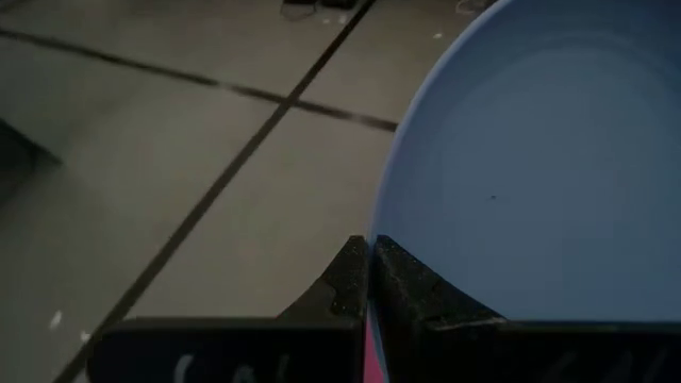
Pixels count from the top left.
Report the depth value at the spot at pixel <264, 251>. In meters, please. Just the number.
1.36
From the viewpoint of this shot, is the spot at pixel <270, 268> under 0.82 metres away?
No
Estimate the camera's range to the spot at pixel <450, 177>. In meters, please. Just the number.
0.13
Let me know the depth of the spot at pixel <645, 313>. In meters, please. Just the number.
0.15
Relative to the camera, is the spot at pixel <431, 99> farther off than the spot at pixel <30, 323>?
No
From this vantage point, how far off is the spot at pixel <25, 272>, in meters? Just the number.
1.43
